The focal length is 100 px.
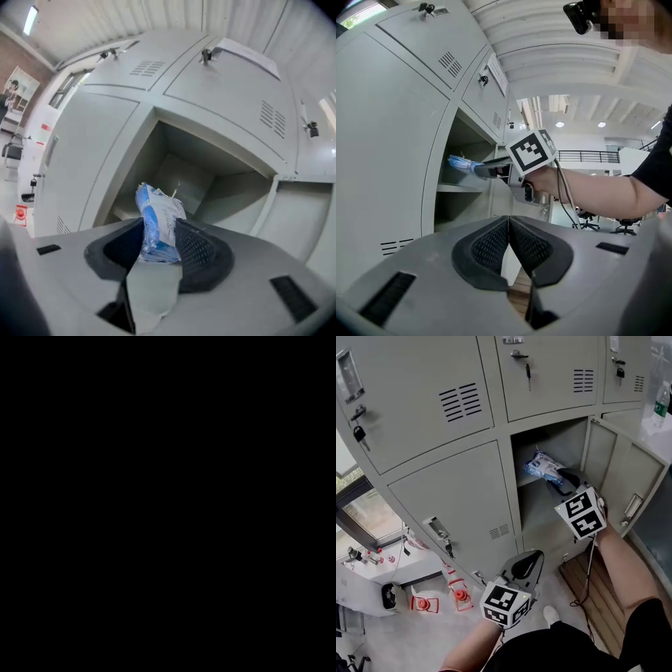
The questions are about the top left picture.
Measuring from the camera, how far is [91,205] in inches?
5.67

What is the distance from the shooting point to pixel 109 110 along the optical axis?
16.2cm

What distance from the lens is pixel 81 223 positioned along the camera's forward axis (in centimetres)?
14.2

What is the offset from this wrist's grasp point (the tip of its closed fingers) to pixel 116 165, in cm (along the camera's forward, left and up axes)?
(4.2, 6.8, 5.8)

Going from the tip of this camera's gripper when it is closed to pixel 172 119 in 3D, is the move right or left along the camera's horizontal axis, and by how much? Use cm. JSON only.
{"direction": "right", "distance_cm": 2.3}

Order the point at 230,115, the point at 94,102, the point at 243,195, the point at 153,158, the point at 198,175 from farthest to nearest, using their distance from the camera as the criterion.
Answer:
1. the point at 198,175
2. the point at 153,158
3. the point at 243,195
4. the point at 94,102
5. the point at 230,115

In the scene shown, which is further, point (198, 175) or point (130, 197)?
point (198, 175)

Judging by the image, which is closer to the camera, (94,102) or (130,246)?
(130,246)

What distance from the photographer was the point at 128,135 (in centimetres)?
15.0

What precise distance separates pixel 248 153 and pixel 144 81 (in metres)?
0.235

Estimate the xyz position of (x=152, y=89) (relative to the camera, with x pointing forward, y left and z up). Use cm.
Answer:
(15.7, 2.7, 14.8)

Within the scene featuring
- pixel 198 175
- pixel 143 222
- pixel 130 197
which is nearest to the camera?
pixel 143 222

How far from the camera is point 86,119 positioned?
168 mm

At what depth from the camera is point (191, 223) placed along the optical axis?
0.275 ft

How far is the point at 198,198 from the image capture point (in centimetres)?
51.0

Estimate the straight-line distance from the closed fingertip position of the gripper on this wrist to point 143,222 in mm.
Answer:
15

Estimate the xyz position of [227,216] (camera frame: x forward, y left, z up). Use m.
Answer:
(0.237, -0.165, -0.134)

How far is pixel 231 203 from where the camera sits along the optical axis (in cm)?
25.4

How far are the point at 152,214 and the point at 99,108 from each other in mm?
228

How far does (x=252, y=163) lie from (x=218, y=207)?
223 millimetres

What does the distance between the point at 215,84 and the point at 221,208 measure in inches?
13.08

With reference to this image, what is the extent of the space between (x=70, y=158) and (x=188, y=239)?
262mm

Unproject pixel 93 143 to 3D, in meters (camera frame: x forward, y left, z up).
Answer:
(0.157, 0.141, 0.048)

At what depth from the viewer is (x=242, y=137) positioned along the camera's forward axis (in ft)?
0.435

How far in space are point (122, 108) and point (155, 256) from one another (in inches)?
9.12

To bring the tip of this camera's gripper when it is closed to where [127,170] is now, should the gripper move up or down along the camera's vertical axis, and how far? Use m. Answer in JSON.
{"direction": "up", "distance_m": 0.050}

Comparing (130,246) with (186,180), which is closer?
(130,246)
